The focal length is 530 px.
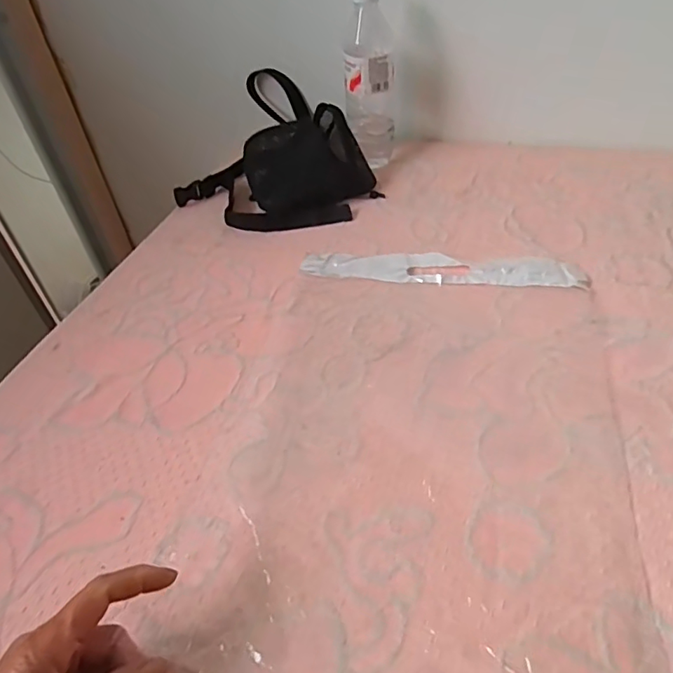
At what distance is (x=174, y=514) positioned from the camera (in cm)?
40.0

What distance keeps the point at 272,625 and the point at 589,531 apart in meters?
0.220

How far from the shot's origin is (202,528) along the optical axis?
387 millimetres

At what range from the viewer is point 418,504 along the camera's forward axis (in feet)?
1.263

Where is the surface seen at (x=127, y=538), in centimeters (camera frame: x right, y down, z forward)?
(-15.3, 14.8, 38.7)

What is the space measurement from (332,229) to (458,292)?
194 mm

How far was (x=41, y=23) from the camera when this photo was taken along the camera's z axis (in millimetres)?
891

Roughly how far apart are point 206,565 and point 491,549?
0.196m

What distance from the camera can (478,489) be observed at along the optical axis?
0.390 meters

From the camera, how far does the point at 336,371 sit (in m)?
0.488

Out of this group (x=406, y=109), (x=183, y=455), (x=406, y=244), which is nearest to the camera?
(x=183, y=455)

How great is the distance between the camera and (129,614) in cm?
34.5

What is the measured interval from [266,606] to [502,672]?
146mm

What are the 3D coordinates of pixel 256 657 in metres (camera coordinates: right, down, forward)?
(-0.046, 0.187, 0.308)

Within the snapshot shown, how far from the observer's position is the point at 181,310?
575 mm

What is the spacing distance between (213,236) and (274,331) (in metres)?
0.210

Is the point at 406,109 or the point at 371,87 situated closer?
the point at 371,87

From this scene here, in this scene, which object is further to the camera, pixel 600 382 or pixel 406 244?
pixel 406 244

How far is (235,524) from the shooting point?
0.384m

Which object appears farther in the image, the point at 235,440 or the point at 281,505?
the point at 235,440

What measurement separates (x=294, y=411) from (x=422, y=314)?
167 mm

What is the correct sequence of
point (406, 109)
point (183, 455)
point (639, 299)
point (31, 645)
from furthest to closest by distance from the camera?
1. point (406, 109)
2. point (639, 299)
3. point (183, 455)
4. point (31, 645)

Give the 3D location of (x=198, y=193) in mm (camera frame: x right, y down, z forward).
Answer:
(-195, -201, 743)
